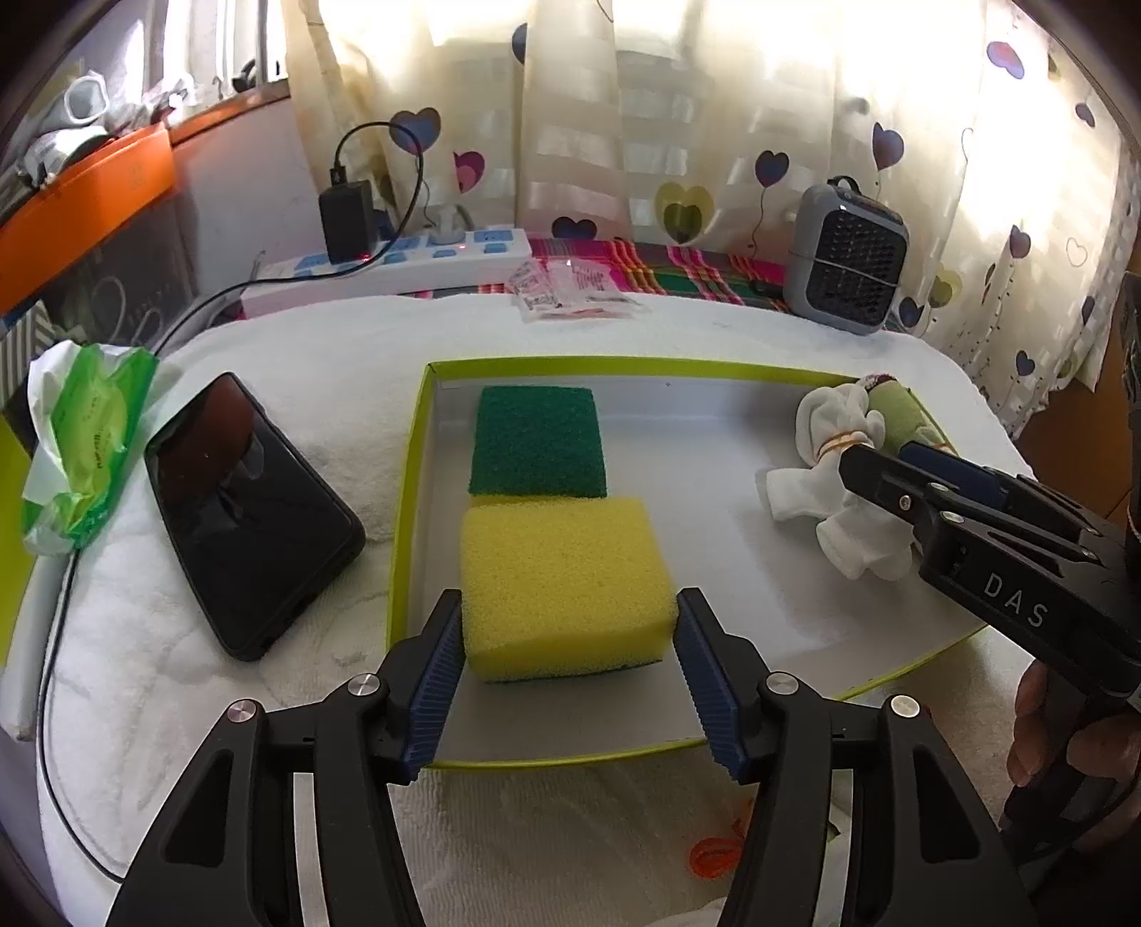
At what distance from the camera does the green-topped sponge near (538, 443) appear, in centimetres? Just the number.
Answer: 15.4
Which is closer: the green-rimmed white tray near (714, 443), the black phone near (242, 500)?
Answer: black phone
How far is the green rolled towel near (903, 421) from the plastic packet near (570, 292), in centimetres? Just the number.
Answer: 22.0
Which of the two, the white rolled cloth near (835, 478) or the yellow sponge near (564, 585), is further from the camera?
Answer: white rolled cloth
